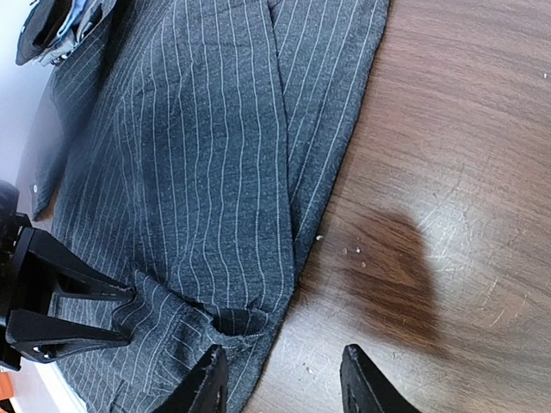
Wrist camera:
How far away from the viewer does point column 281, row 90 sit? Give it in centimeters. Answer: I'd estimate 16.6 cm.
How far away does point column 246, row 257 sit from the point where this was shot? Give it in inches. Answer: Maybe 6.0 in.
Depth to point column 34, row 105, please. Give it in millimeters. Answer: It's 445 mm away.
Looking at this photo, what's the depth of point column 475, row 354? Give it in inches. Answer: Roughly 4.2 in.
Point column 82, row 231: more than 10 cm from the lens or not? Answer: yes
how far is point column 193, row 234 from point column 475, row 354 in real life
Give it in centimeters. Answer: It comes to 17.4 cm.
